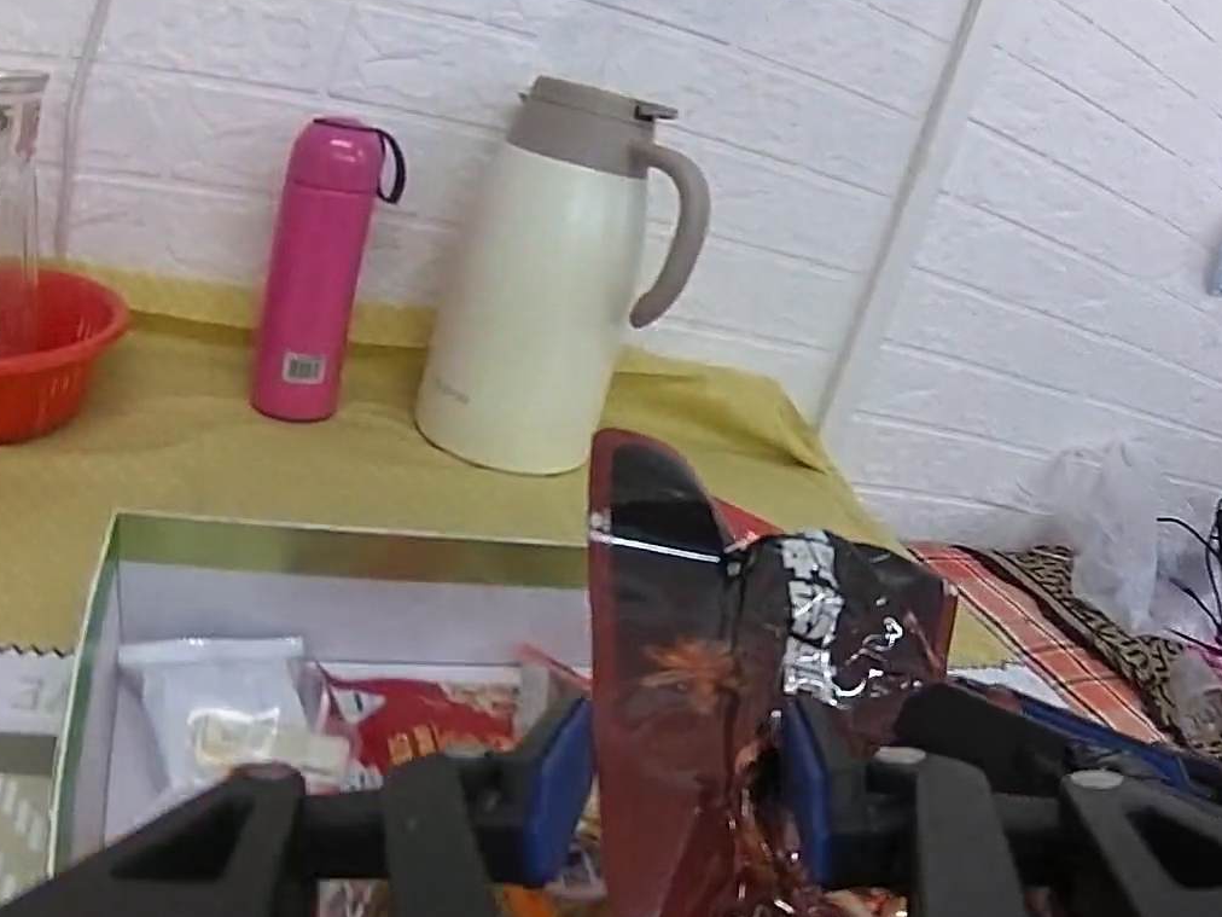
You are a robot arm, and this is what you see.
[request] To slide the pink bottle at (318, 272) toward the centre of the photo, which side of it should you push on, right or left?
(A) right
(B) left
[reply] (B)
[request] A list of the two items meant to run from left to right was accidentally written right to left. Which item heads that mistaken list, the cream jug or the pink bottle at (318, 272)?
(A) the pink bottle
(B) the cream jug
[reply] (B)
